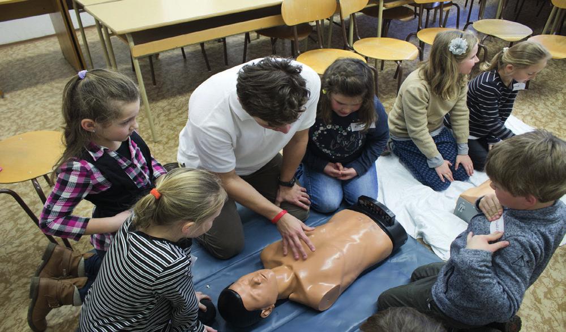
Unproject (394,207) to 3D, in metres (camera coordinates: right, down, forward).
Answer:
(0.63, 0.24, 2.11)

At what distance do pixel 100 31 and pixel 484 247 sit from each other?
3187 millimetres

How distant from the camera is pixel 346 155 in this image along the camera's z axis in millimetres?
2016

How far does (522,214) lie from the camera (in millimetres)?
1026

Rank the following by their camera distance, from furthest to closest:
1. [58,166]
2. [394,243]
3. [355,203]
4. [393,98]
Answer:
[393,98] → [355,203] → [394,243] → [58,166]

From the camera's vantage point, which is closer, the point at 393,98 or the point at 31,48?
the point at 393,98

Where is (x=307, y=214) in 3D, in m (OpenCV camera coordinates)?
(0.13, 0.25, 1.93)

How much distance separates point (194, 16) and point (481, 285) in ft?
7.81

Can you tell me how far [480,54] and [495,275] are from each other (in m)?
3.75

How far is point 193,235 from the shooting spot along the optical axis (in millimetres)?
1121

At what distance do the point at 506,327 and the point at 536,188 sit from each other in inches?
21.1

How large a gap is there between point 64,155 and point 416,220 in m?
1.67

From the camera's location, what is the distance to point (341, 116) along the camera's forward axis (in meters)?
1.82

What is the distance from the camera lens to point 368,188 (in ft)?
6.61

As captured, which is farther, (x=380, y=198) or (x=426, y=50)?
(x=426, y=50)

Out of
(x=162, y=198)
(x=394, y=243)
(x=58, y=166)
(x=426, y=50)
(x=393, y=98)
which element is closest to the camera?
(x=162, y=198)

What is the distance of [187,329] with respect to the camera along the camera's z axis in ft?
4.14

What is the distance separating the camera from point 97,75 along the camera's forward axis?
47.8 inches

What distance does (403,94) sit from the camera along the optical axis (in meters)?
2.07

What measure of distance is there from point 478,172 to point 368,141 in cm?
83

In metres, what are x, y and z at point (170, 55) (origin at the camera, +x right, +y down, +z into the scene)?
(-1.26, -1.23, 4.16)

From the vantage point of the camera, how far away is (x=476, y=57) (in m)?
2.07

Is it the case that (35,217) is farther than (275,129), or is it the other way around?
(35,217)
